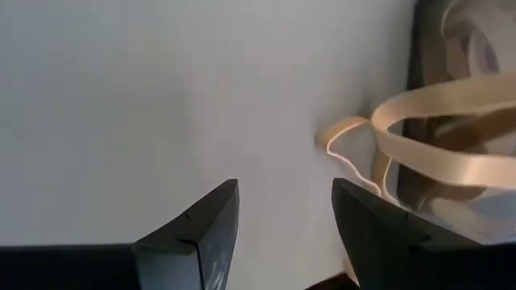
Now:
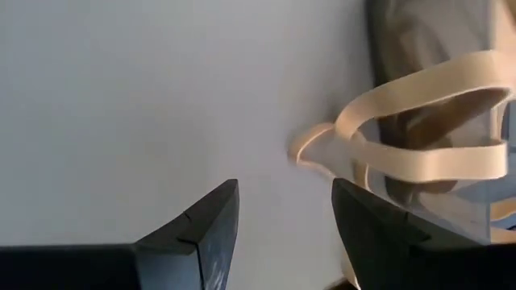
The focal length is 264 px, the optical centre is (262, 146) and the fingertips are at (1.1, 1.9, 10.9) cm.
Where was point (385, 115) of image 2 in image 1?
[423, 116]
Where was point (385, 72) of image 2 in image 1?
[422, 73]
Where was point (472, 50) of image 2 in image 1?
out of view
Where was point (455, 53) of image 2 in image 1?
[507, 64]
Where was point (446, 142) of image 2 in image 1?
[482, 151]
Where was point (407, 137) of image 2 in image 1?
[434, 142]
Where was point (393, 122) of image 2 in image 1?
[421, 125]
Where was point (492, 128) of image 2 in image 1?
out of view
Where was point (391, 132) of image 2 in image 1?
[416, 135]
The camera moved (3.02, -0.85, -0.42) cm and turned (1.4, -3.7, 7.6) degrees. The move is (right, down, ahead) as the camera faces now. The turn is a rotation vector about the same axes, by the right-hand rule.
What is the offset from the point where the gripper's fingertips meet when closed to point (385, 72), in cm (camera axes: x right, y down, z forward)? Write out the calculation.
Match in image 1: (422, 73)
Lens distortion: small
With the camera's turn undone = (422, 73) rotated by (-1.4, 3.7, -7.6) degrees = (434, 55)
Shift in x = 434 - 385 = 49 px
Pixels from centre = 434 - 262 = 172 px
Depth = (focal length * move right - pixels from centre * move ahead) / shift = (264 * 3.02 - 172 * (-0.42)) / 49 = (797.28 - (-72.24)) / 49 = 869.52 / 49 = 17.7 cm
Right of the camera ~ 8.4 cm
Down from the camera ~ -5.0 cm
From the fingertips = (right, down, depth) - fingertips = (8.4, -5.0, 17.7) - (1.1, 1.9, 10.9) = (7.3, -6.9, 6.8) cm
If I closed now, would that point be between the fingertips? no
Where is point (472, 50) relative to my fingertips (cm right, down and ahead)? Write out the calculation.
Match in image 1: out of view, so can't triangulate
Depth ~ 11.8 cm
Right of the camera ~ 9.5 cm
Down from the camera ~ -4.4 cm
From the fingertips = (right, down, depth) - fingertips = (9.5, -4.4, 11.8) - (1.1, 1.9, 10.9) = (8.4, -6.3, 0.9) cm
If I closed now, would that point be between the fingertips? no
